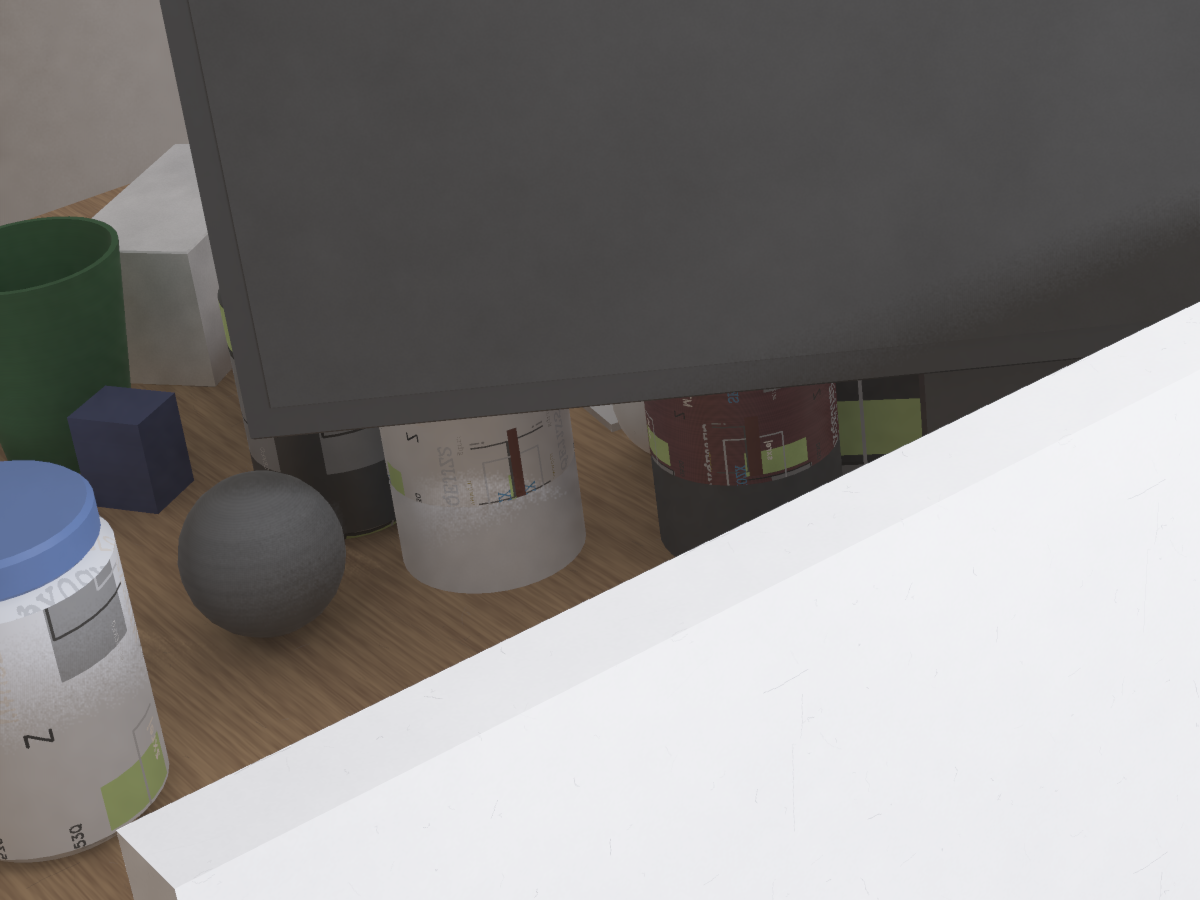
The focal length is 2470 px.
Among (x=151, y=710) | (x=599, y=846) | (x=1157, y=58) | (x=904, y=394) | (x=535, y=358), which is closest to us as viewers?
(x=599, y=846)

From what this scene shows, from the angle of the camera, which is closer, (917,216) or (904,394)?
(917,216)

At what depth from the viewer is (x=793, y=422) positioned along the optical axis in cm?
94.7

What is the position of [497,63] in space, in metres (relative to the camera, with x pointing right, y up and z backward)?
(-0.032, 0.120, -0.765)

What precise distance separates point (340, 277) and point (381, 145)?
4.8cm

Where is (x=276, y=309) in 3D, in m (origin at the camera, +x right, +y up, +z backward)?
(-0.106, 0.046, -0.806)

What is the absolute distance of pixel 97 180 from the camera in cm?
371.1

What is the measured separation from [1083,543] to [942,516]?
0.04 metres

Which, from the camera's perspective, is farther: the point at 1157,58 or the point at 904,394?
the point at 904,394

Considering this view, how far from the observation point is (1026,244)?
2.599 ft

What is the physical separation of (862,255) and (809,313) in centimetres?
2.6

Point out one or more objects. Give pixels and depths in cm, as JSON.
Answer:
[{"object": "ball", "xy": [261, 554], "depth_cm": 93.2}, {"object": "cup", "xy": [57, 331], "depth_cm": 107.2}]

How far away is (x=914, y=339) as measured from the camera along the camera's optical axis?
809 millimetres

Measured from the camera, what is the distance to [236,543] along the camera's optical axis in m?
0.93

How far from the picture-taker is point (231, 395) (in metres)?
1.17

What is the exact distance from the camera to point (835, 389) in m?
0.97

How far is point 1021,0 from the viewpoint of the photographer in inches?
29.66

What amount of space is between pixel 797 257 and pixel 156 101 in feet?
10.00
